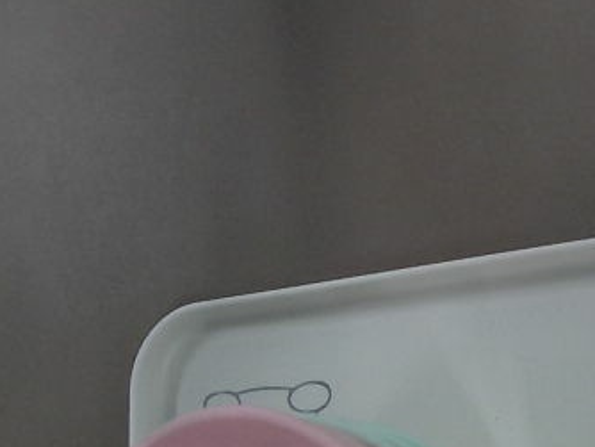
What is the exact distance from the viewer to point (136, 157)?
1.304 ft

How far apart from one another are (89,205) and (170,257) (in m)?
0.058

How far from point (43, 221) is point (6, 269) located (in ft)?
0.105

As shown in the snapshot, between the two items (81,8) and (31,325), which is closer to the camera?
(31,325)

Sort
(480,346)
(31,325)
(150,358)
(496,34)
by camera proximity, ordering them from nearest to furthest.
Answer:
(480,346)
(496,34)
(150,358)
(31,325)

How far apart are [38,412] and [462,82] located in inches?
9.60

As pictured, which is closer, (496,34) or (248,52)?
(496,34)

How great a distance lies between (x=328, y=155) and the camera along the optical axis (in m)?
0.343

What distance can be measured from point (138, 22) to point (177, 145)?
0.072 meters

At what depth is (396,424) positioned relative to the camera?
29.7 centimetres

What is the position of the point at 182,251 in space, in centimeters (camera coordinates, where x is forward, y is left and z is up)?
(37.1, 5.0, -1.3)

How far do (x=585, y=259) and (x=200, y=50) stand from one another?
20.6 centimetres

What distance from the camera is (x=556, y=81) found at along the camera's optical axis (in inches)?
11.79

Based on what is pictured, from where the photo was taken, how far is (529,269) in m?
0.284

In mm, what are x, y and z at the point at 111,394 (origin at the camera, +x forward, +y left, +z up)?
(372, 82, -76)

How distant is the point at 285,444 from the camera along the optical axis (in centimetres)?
22.7

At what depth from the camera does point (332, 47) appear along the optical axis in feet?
1.165

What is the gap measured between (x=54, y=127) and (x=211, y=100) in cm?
9.5

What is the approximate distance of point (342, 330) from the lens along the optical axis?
318 millimetres

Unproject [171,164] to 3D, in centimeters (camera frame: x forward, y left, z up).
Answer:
(38.5, 5.6, 2.6)

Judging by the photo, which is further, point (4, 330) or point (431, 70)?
point (4, 330)

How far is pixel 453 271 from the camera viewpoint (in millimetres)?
296

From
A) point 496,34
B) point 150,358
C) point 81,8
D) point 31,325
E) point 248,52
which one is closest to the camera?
point 496,34
